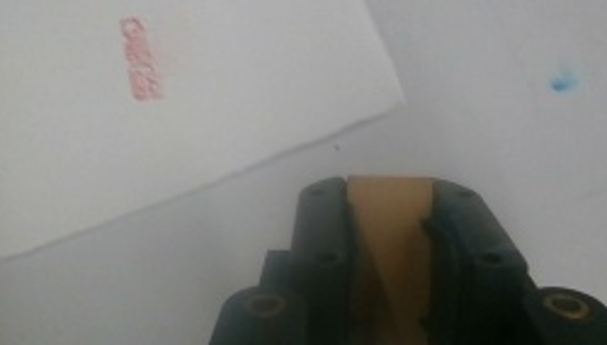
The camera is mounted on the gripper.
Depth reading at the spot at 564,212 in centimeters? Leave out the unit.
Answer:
19.6
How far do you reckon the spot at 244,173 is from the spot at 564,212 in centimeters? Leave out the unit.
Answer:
12.3
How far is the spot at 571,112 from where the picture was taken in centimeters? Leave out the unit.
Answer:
20.9
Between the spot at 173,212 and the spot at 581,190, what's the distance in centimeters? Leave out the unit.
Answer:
15.4
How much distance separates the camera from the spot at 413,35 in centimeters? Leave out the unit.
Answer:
21.1
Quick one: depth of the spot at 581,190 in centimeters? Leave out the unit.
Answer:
20.0
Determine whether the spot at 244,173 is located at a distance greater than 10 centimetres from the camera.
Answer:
yes
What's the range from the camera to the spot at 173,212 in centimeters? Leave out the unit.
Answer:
18.2
